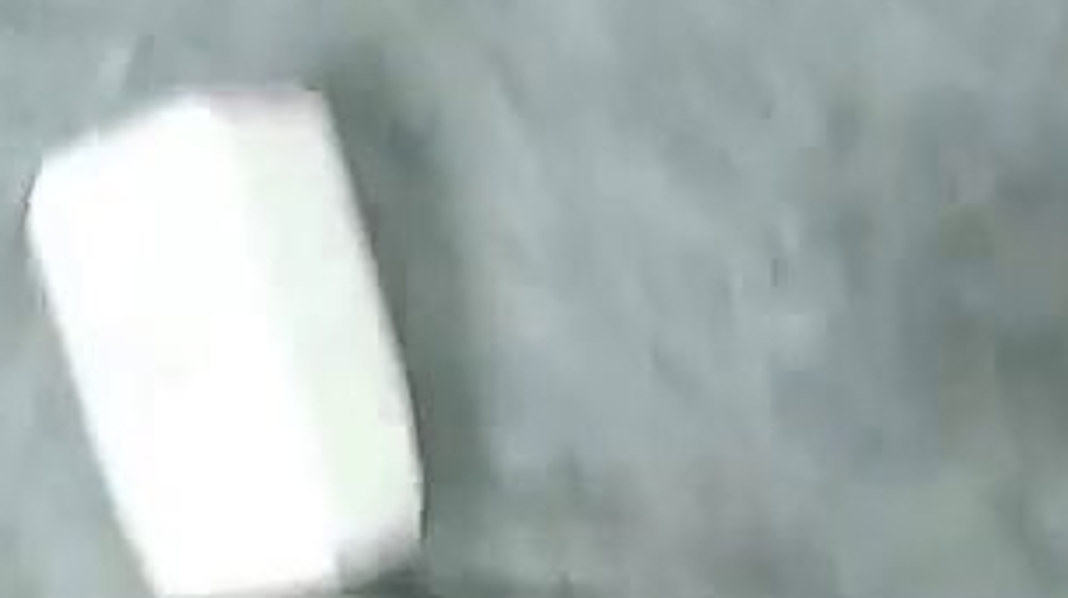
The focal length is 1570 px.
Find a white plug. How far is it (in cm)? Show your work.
Location: (197, 232)
Edge pixels: (161, 110), (300, 594)
Apparent size = sqrt((300 - 161)^2 + (594 - 110)^2) = 504 px
True size: about 5.8 cm
Distance from the camera = focal length * true size / apparent size = 1570 * 5.8 / 504 = 18.1 cm
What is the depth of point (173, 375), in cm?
18.1
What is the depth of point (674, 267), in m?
0.20
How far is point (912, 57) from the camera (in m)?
0.20
